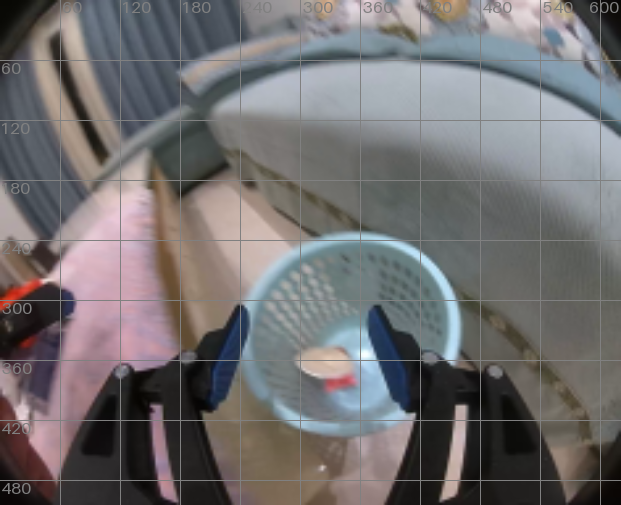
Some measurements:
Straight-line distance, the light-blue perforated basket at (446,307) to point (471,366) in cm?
27.4
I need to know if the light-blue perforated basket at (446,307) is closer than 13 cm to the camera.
No
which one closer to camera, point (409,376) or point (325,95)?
point (409,376)
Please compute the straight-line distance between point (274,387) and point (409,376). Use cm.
22.7
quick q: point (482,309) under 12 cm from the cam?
No
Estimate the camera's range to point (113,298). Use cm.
16.6
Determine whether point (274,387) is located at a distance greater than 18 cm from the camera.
Yes
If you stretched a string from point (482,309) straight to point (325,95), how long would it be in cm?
42.8
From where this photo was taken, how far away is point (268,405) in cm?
21.2
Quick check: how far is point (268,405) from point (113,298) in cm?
19.0
